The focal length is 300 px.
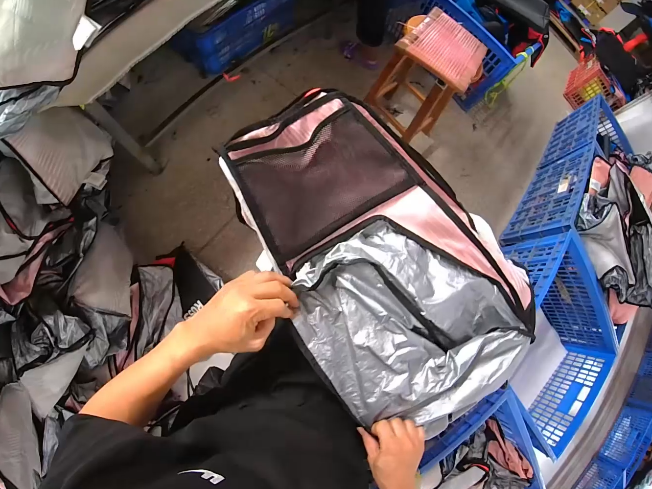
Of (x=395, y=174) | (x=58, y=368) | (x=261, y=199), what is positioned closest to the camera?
(x=261, y=199)

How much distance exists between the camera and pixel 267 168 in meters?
0.385

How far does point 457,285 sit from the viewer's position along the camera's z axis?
40.9 cm

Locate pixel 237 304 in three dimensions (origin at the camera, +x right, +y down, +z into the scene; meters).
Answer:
(-0.102, 0.071, 0.336)

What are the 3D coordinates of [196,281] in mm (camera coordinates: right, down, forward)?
(-469, 135, 1016)

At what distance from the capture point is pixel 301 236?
0.420 meters

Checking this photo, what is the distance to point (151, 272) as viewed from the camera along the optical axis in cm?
94.4

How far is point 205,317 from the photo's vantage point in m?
0.344

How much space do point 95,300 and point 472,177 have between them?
5.212 ft

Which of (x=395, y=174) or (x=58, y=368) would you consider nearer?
(x=395, y=174)

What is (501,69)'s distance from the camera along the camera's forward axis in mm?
993

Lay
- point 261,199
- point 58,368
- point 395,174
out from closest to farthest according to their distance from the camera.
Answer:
point 261,199 → point 395,174 → point 58,368

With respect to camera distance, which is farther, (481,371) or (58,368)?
(58,368)

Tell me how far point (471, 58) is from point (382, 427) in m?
0.970

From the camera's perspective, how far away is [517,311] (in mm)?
447

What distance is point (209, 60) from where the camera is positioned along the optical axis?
1111mm

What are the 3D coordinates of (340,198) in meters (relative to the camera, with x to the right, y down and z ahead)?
(0.021, -0.066, 0.428)

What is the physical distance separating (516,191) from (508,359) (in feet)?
4.168

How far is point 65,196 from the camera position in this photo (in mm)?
515

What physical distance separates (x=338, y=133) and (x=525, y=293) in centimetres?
43.0

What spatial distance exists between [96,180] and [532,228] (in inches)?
61.46

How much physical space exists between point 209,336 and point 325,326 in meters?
0.163
